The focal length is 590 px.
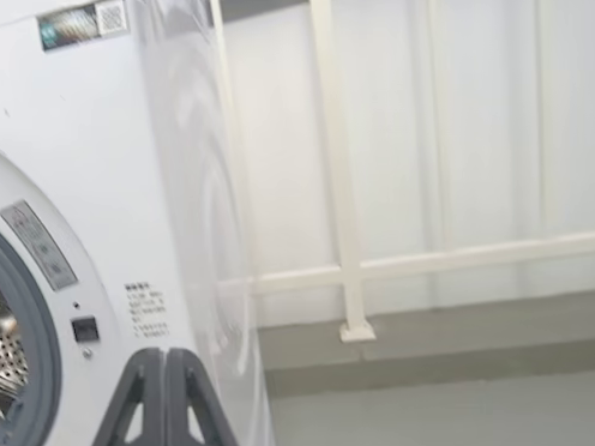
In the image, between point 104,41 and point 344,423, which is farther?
point 344,423

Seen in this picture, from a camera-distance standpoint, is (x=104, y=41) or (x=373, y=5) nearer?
(x=104, y=41)

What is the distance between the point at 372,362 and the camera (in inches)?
49.17

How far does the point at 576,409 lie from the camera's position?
114.8 centimetres

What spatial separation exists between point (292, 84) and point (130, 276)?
867 mm

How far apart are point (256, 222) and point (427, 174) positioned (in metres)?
0.36

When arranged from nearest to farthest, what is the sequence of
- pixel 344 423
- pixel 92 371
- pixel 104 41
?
pixel 104 41
pixel 92 371
pixel 344 423

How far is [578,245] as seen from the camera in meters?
1.31

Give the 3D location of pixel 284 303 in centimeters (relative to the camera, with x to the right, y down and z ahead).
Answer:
(-2.7, 18.6, 137.0)

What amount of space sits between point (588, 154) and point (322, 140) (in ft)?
1.67

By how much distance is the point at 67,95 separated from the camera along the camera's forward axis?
1.358 feet

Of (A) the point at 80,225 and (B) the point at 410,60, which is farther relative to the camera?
(B) the point at 410,60

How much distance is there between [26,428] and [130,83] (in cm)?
32.2

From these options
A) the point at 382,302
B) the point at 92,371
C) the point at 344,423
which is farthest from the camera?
the point at 382,302

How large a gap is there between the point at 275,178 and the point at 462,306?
1.715ft

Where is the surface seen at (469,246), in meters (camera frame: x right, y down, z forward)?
(0.346, 0.053, 1.342)

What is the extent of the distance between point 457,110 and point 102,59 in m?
0.99

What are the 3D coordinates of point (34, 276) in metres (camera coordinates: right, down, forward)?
(-0.217, 0.044, 0.461)

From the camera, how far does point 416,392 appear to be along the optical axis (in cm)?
126.4

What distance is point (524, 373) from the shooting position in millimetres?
1295

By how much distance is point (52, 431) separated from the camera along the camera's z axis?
19.46 inches

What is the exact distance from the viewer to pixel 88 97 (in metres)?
0.41

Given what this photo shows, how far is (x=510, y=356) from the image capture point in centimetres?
127.3
